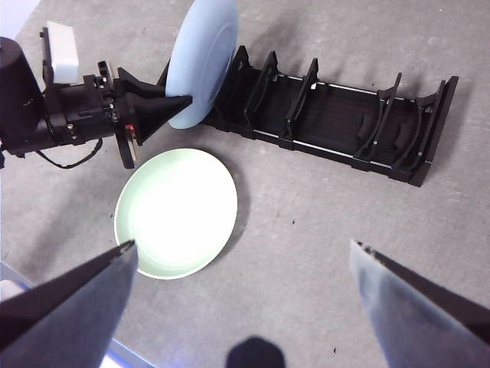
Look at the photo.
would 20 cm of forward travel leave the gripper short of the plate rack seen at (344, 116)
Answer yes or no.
yes
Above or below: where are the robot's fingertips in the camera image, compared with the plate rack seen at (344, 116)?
below
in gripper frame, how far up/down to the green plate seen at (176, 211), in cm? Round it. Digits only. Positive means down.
+17
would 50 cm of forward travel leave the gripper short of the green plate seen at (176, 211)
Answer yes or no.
no
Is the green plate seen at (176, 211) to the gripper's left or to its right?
left
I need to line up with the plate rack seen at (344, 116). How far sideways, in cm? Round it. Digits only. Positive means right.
+14
